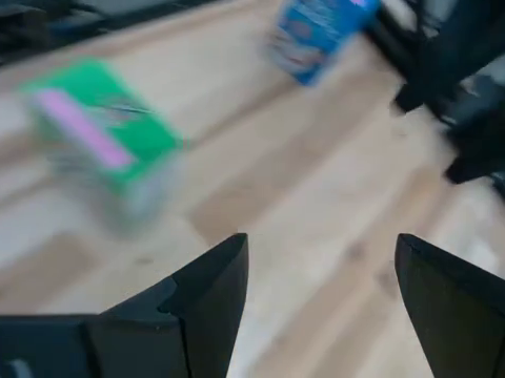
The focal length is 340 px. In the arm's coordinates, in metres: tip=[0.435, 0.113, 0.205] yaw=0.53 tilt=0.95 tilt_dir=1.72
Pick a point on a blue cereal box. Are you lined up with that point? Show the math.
Blue cereal box: pixel (317, 24)
Spot straight below the gripper: (186, 324)
Offset right in the picture: about 0.070 m
Offset up in the picture: about 0.293 m
Picture right, in the arm's axes = (cos(yaw), sin(yaw)) = (cos(0.53), sin(0.53)) = (0.863, 0.506)
Picture up, in the arm's axes = (-sin(yaw), cos(yaw)) = (-0.506, 0.863)
Move = offset right * picture right + offset up * picture up = 0.070 * (0.863, 0.506) + 0.293 * (-0.506, 0.863) = (-0.088, 0.288) m
Target = tip + move = (0.435, 0.113) + (-0.088, 0.288) = (0.347, 0.401) m
Distance to move = sqrt((-0.088)^2 + 0.288^2) = 0.301 m
Lined up (within 0.02 m)? 0.301 >= 0.02, so no
